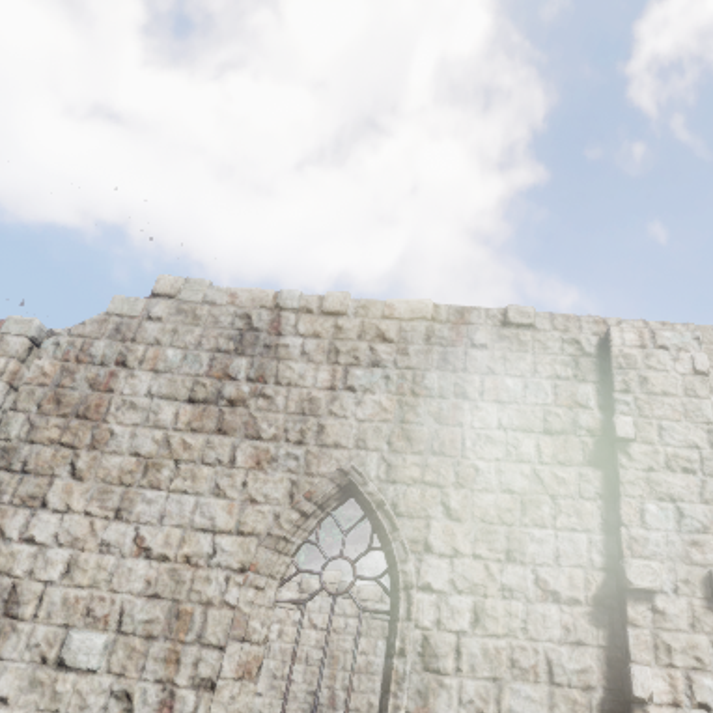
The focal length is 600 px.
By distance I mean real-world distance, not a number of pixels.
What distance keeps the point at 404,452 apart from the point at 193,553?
2.87 meters

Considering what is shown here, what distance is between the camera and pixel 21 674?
297 inches

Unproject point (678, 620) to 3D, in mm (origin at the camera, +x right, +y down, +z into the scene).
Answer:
(3540, 2906, 6194)

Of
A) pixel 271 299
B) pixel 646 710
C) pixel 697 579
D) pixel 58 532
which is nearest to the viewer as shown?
pixel 646 710

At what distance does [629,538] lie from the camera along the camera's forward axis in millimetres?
6702

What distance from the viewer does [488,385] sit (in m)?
8.25

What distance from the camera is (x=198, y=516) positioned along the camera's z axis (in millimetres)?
8117

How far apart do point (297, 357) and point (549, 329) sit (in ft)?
12.3

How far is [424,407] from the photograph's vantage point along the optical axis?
825cm

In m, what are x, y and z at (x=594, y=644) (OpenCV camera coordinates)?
(2.70, 3.25, 6.51)

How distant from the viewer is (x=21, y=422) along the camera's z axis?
9.14 m

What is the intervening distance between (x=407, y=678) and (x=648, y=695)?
8.33 feet

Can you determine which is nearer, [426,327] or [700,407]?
[700,407]

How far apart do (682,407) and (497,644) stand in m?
3.78

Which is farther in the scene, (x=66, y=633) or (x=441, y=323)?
(x=441, y=323)

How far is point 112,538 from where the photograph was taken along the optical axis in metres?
8.14

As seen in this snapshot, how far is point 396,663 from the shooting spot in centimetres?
689

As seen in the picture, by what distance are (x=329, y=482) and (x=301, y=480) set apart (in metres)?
0.38

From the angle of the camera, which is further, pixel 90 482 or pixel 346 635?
pixel 346 635

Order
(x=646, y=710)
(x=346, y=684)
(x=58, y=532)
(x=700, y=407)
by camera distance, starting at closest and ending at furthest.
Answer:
1. (x=646, y=710)
2. (x=700, y=407)
3. (x=58, y=532)
4. (x=346, y=684)

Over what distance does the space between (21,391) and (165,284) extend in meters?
2.45

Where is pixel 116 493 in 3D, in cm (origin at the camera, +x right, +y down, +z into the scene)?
(-303, 178, 843)

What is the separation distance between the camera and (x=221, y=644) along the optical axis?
7.34 metres
